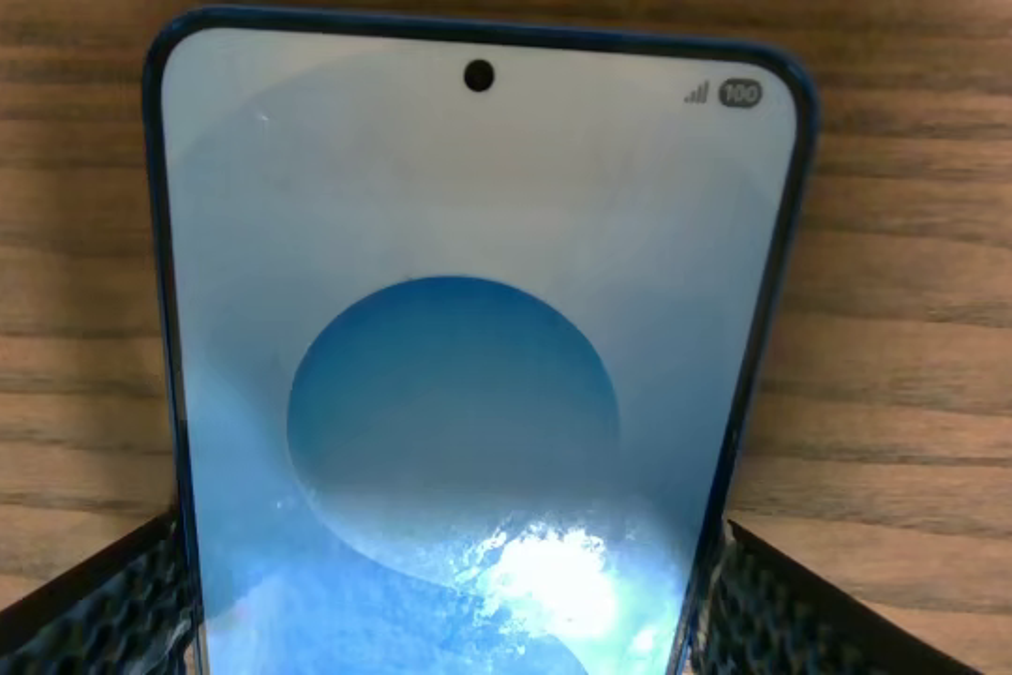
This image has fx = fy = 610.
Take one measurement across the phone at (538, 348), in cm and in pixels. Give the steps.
Physical span ≈ 7.4 cm
Edge pixels: (166, 338), (759, 355)
Span in the image = √((759 − 166)² + (355 − 338)²) = 593 px
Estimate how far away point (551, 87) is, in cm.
6.4
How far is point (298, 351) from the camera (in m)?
0.075
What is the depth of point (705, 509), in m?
0.083
